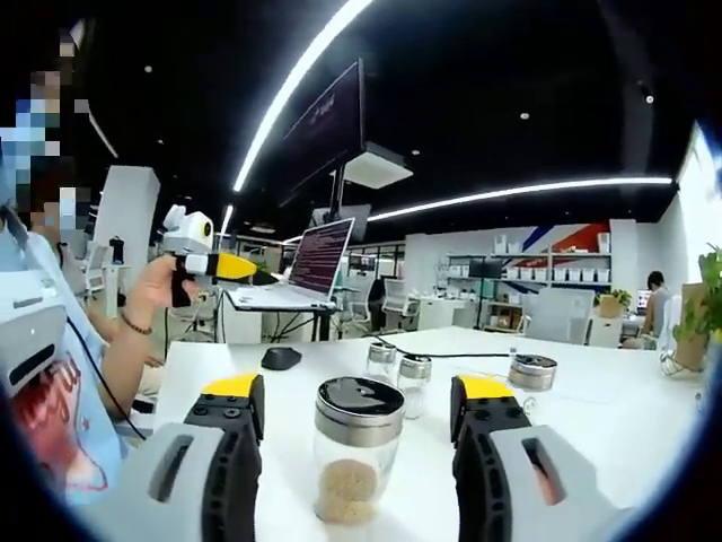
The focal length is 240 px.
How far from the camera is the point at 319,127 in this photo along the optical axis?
675 millimetres

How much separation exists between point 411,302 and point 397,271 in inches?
91.18

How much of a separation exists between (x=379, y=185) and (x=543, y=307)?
309.4 centimetres

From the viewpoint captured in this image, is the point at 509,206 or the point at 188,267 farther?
the point at 509,206

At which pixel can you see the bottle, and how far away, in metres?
[355, 449], 0.104 metres

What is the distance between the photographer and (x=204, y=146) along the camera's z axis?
2835 mm

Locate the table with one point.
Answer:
(632, 429)

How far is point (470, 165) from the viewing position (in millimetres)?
3065

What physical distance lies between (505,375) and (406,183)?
13.149 ft

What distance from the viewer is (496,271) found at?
3326mm

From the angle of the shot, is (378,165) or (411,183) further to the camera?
(411,183)

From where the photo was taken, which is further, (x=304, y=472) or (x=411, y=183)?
(x=411, y=183)

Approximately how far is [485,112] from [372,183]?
2.082 m

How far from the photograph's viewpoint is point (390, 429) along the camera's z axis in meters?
0.109

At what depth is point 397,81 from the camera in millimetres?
1759

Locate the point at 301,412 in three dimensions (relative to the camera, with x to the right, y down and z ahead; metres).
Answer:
(-0.077, 0.193, 0.276)

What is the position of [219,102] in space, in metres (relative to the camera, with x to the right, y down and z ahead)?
(-1.673, -2.030, 1.963)

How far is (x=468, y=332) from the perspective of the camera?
3.260 ft

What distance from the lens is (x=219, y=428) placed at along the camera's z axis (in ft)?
0.194
